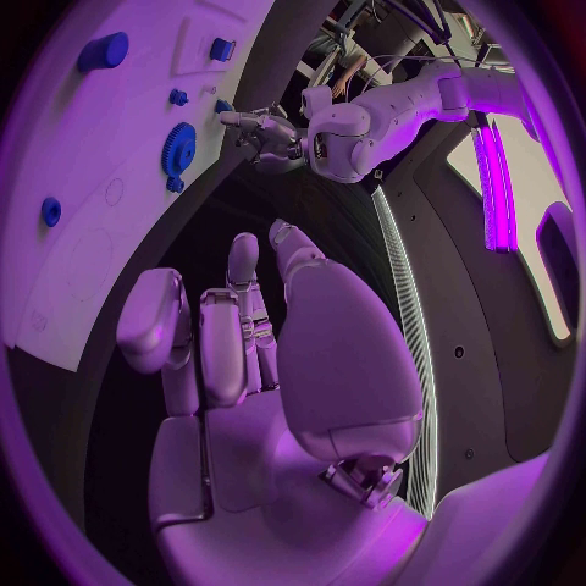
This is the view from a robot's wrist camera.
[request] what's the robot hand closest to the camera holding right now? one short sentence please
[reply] it isn't holding anything.
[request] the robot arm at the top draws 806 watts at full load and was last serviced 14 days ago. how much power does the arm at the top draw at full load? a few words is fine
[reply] 806 watts
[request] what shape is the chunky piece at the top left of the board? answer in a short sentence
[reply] it's shaped like a cylinder.
[request] Which object has the greater depth, the spot at pixel <398, 204> or the blue gear at pixel <178, 145>?
[reply] the spot at pixel <398, 204>
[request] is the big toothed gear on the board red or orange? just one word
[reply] blue
